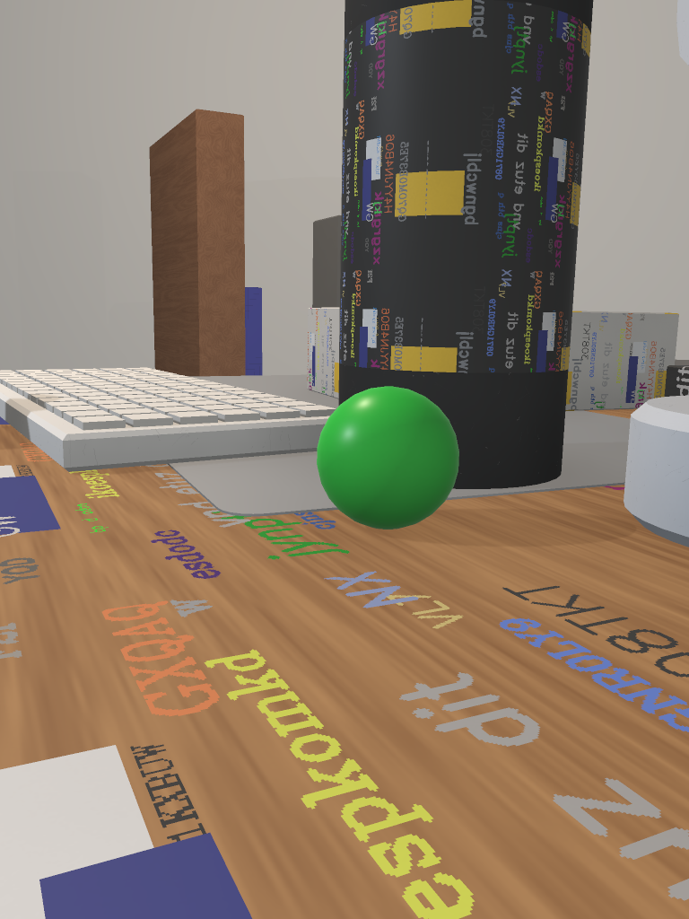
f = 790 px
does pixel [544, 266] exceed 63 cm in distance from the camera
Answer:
no
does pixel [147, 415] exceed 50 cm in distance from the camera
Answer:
no
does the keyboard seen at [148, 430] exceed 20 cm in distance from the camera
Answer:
yes
